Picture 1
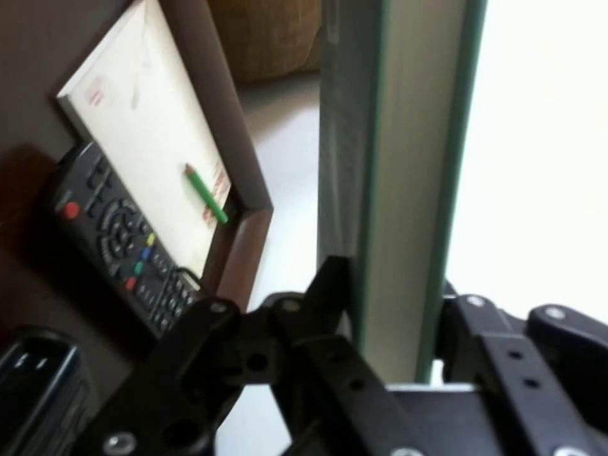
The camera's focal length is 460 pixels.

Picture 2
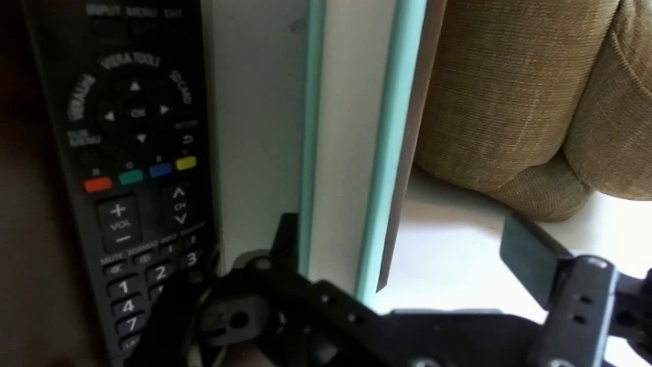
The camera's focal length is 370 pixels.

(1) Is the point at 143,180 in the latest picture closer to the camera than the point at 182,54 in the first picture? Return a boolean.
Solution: true
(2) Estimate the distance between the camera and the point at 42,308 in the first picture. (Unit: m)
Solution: approximately 0.231 m
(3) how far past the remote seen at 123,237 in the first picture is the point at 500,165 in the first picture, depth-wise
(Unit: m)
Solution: approximately 0.342 m
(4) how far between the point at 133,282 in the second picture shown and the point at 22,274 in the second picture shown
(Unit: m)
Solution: approximately 0.039 m
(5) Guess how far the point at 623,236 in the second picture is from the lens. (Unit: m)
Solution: approximately 0.539 m
